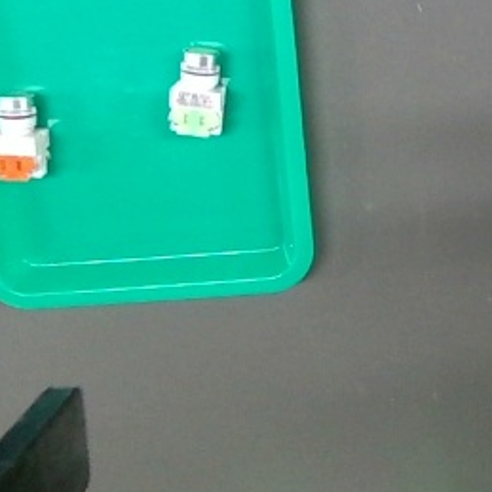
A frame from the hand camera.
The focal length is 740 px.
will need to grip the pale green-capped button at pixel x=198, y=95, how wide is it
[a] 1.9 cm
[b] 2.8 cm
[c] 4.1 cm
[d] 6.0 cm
[c] 4.1 cm
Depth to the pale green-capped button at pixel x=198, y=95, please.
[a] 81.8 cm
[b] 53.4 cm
[b] 53.4 cm
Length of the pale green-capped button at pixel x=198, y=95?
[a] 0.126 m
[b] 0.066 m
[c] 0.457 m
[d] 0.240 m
[b] 0.066 m
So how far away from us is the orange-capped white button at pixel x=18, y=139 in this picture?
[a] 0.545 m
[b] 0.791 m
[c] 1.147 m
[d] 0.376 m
[a] 0.545 m
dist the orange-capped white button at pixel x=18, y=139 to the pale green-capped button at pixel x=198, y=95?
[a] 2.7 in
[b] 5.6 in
[b] 5.6 in
